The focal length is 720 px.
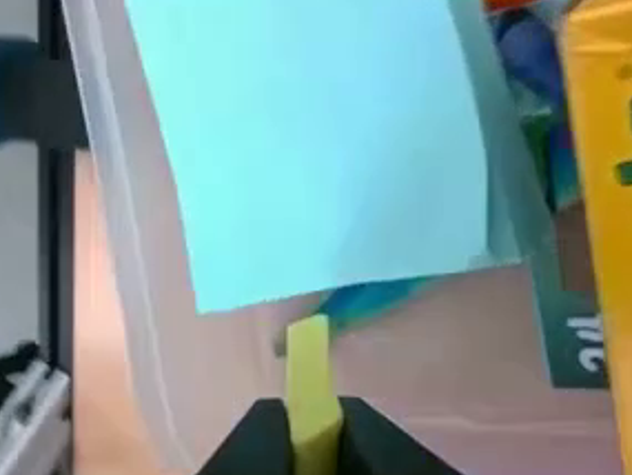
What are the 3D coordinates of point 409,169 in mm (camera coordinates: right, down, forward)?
(16, -12, 135)

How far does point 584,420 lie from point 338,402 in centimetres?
6.2

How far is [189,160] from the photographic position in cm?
16.8

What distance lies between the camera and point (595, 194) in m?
0.099

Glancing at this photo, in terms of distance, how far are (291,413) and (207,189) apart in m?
0.081

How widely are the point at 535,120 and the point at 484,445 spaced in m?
0.066

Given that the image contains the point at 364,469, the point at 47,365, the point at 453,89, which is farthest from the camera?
the point at 47,365

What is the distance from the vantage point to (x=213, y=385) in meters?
0.172

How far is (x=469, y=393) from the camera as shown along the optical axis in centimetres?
15.1

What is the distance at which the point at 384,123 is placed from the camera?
13.6 centimetres

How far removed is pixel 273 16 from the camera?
14.7 centimetres

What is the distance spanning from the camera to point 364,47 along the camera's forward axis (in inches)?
5.35

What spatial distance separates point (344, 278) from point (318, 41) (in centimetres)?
4.7

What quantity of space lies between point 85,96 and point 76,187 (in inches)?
2.42

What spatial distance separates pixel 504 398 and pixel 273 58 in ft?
0.272

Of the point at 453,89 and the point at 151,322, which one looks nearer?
the point at 453,89

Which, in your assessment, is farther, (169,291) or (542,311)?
(169,291)

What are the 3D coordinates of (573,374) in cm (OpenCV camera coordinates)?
(4.8, 2.6, 14.0)

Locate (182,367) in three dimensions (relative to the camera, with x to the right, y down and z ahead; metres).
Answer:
(-0.033, 0.032, 0.171)

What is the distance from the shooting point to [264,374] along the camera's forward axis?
0.580ft

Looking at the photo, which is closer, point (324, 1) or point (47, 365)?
point (324, 1)

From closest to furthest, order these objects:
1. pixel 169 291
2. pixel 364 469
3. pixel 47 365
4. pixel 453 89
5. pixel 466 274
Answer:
pixel 364 469, pixel 453 89, pixel 466 274, pixel 169 291, pixel 47 365

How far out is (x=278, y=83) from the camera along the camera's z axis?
0.492ft
